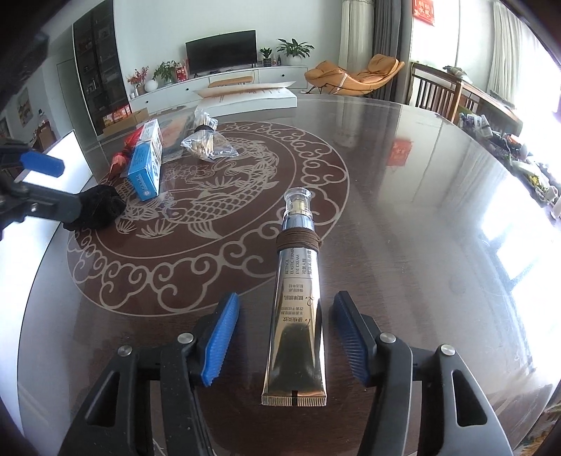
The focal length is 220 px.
1. What is the depth separation between the spot at pixel (270, 412) and the spot at pixel (333, 192), the farther of the two?
about 107 mm
2. Depth of the round table near (421, 210) from the viewer?
about 180 mm
3. Can you tell me which is farther away, the gold eye-cream tube near (298, 316) or the spot at pixel (181, 255)?
the spot at pixel (181, 255)
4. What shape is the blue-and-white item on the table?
Rectangular and box-like
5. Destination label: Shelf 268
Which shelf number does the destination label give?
The label gives shelf 268.
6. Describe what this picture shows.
A shiny tube-like container with a brown band lies on a dark patterned table in front of blue-tipped gripper fingers, with other items, a second gripper and a furnished room beyond.
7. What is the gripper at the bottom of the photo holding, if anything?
It isn't holding anything; its fingers are open.
